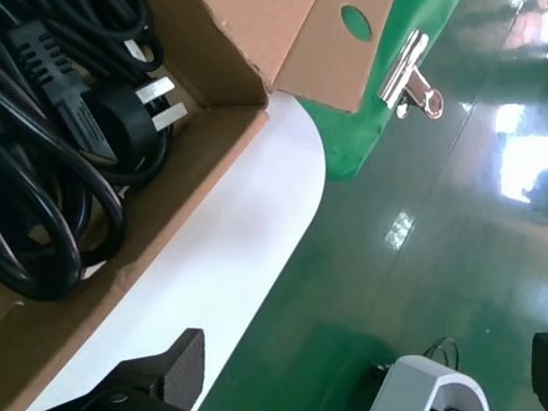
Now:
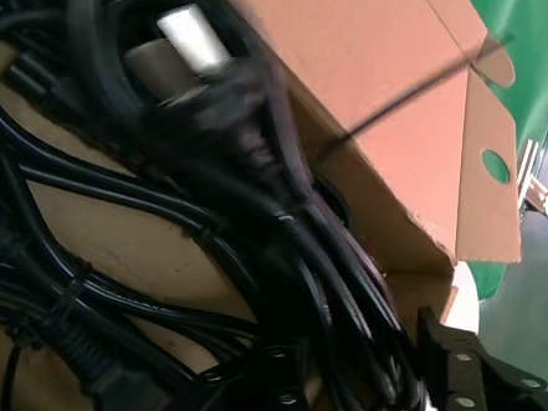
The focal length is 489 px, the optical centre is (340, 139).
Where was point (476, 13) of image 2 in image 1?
out of view
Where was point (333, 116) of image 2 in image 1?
out of view
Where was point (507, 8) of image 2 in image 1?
out of view
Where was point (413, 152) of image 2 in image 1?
out of view
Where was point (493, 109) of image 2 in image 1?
out of view
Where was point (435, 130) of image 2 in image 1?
out of view
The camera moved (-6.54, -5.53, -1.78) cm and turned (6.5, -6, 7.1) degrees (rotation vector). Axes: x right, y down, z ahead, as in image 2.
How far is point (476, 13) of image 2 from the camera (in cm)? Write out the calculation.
Same point in image 1: out of view, so can't triangulate
Depth by eye ~ 38.4 cm
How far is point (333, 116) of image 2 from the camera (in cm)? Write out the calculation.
Same point in image 1: out of view, so can't triangulate
Depth by eye ~ 20.3 cm
